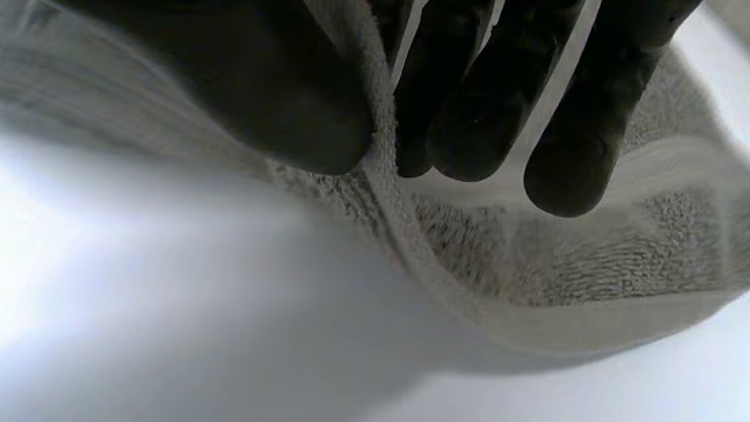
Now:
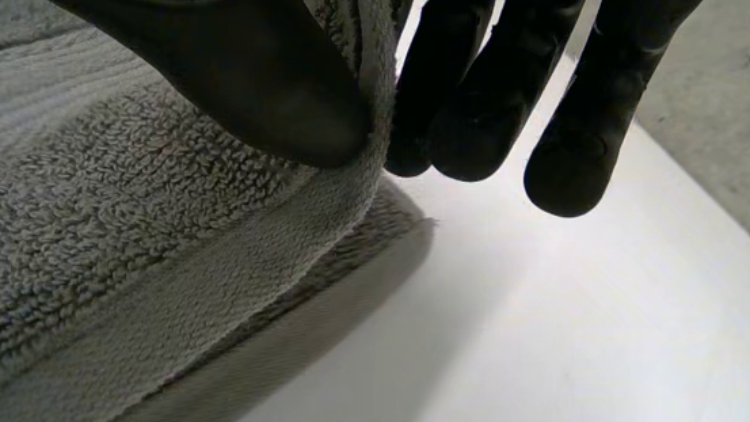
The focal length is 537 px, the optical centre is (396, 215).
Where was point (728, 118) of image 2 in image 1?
out of view
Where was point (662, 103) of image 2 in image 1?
out of view
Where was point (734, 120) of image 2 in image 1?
out of view
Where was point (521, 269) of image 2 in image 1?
out of view
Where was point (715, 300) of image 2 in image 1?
out of view
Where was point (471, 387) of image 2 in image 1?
out of view
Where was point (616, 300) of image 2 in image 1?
out of view
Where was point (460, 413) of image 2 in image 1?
out of view
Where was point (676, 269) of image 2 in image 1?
out of view
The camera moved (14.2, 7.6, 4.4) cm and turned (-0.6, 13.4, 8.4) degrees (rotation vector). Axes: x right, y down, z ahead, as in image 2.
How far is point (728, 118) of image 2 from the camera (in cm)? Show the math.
In image 1: out of view, so can't triangulate
Estimated depth ≈ 49.7 cm
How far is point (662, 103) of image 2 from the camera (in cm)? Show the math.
In image 1: out of view, so can't triangulate
Estimated depth ≈ 52.5 cm
